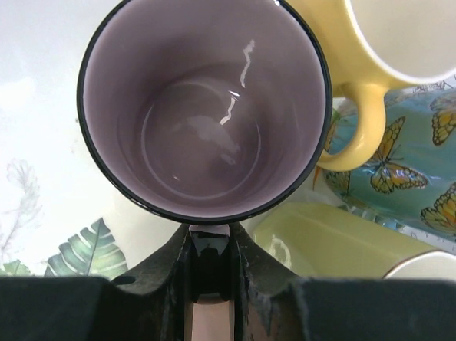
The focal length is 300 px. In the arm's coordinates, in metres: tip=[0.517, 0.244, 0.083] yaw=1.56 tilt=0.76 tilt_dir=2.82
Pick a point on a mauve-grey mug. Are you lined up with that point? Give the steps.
Mauve-grey mug: pixel (203, 115)
Where the gripper would land if lowered straight down: (209, 226)
Gap right in the image ≈ 0.003 m
Gap up in the image ≈ 0.056 m
Image right, in the arm's axes = (cos(yaw), sin(yaw)) = (cos(1.56), sin(1.56)) = (0.011, 1.000)
Image up, in the arm's axes = (-sin(yaw), cos(yaw)) = (-1.000, 0.011)
Move = gap right · image right + gap up · image up = 0.003 · (0.011, 1.000) + 0.056 · (-1.000, 0.011) = (-0.056, 0.004) m
Target = tip + move = (0.517, 0.244) + (-0.056, 0.004) = (0.461, 0.248) m
Distance to move = √((-0.056)² + 0.004²) = 0.056 m
Lined up (within 0.02 m)? 0.056 ≥ 0.02, so no
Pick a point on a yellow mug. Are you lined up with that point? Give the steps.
Yellow mug: pixel (394, 39)
Where the gripper would land if lowered straight down: (209, 226)
Gap right in the image ≈ 0.080 m
Gap up in the image ≈ 0.087 m
Image right, in the arm's axes = (cos(yaw), sin(yaw)) = (cos(1.56), sin(1.56)) = (0.011, 1.000)
Image up, in the arm's axes = (-sin(yaw), cos(yaw)) = (-1.000, 0.011)
Move = gap right · image right + gap up · image up = 0.080 · (0.011, 1.000) + 0.087 · (-1.000, 0.011) = (-0.086, 0.081) m
Target = tip + move = (0.517, 0.244) + (-0.086, 0.081) = (0.431, 0.325) m
Distance to move = √((-0.086)² + 0.081²) = 0.118 m
Lined up (within 0.02 m)? 0.118 ≥ 0.02, so no
